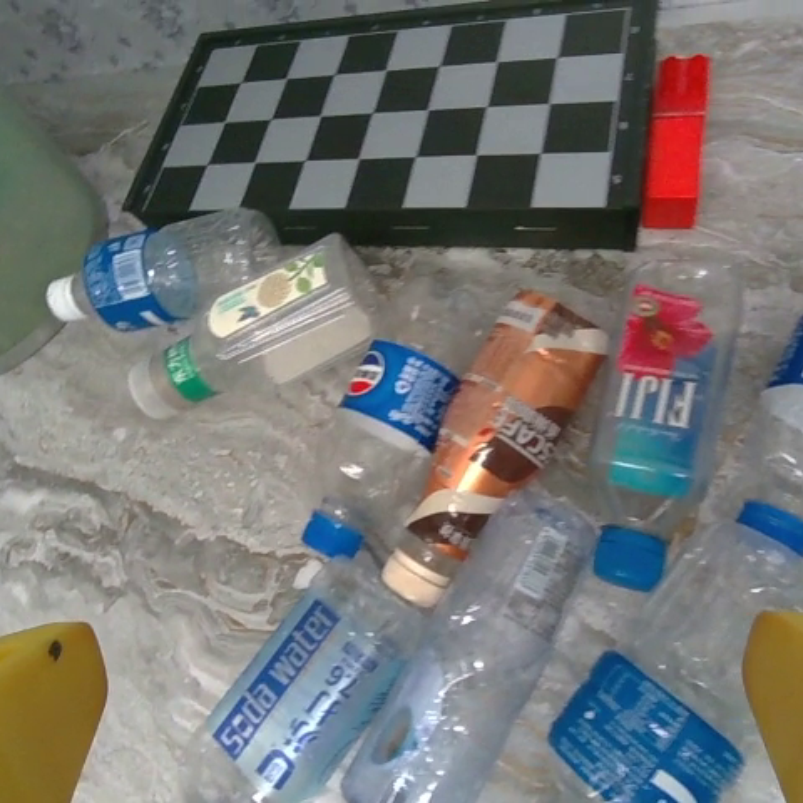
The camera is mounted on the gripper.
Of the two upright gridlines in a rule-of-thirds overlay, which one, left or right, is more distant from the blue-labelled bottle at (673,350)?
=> left
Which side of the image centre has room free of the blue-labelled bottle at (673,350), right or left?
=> left
